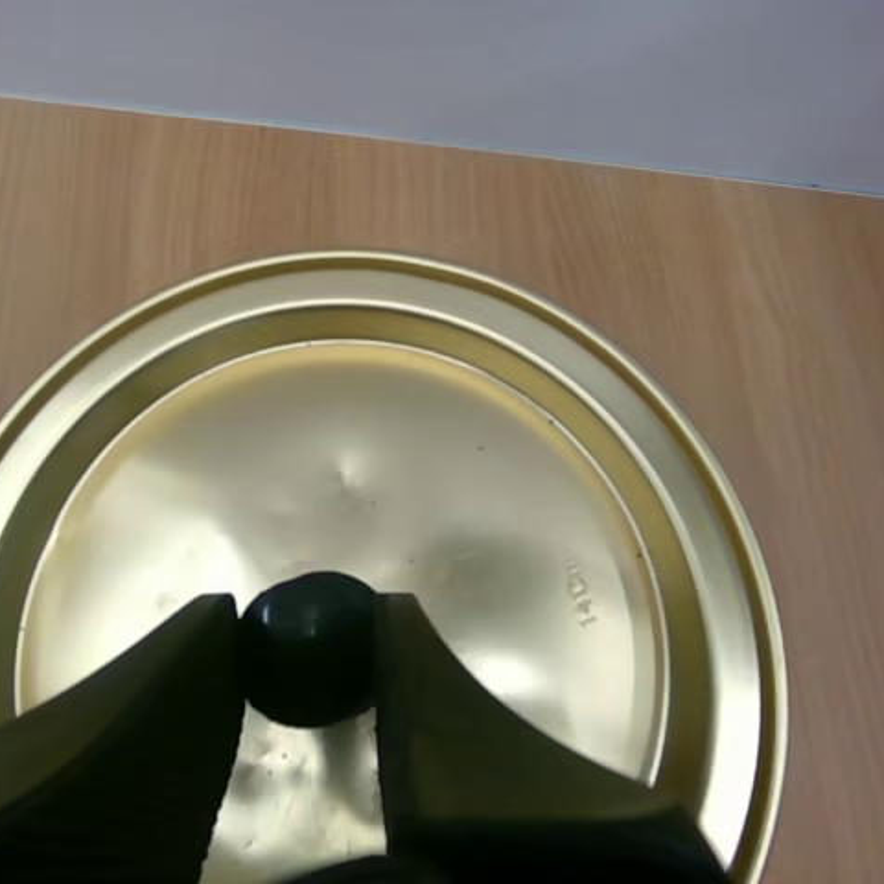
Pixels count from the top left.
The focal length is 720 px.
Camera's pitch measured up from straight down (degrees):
23°
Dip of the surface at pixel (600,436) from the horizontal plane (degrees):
48°
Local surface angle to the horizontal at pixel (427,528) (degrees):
17°
